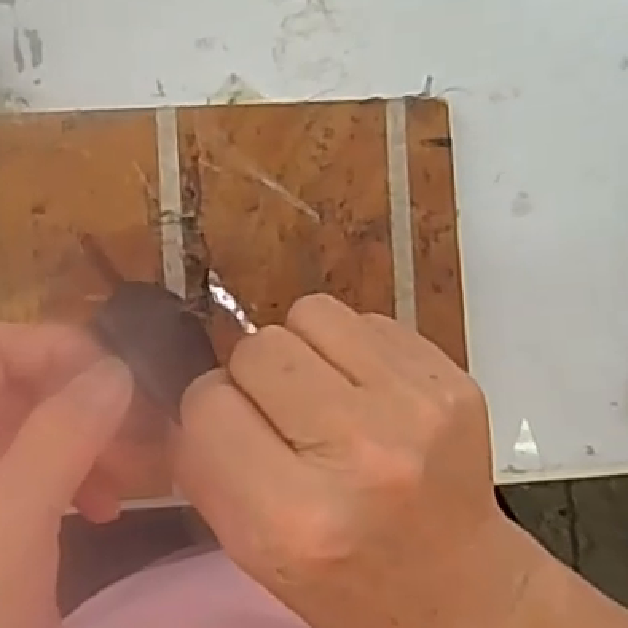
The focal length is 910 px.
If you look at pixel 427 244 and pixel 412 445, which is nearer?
pixel 412 445

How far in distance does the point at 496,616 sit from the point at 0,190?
274mm

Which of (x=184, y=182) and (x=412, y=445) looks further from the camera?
(x=184, y=182)

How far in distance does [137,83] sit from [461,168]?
161 millimetres

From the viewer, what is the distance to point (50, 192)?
40.6 centimetres

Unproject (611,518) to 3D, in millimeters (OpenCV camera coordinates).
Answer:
(386, 266, 1278)

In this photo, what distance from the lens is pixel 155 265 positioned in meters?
0.413

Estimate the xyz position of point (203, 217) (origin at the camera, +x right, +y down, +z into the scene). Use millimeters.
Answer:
(-52, -45, 418)

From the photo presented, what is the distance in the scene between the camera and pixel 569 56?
0.464 metres

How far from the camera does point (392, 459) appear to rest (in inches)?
8.68

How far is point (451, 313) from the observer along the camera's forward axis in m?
0.438

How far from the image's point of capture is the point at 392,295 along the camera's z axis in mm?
435

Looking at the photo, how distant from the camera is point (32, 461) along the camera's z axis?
0.707ft

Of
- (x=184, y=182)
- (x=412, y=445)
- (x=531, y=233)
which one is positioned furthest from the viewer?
(x=531, y=233)

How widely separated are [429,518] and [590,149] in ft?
0.956

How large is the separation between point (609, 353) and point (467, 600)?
24.1 cm

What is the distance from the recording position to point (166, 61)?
0.430 metres

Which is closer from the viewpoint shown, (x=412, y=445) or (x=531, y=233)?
(x=412, y=445)

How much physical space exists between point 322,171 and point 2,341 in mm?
217

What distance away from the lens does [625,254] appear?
466 millimetres

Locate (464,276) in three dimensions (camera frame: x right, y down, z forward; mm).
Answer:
(70, -19, 442)

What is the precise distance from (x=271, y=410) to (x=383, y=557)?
4.3 cm

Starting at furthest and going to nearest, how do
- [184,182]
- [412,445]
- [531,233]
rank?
[531,233]
[184,182]
[412,445]
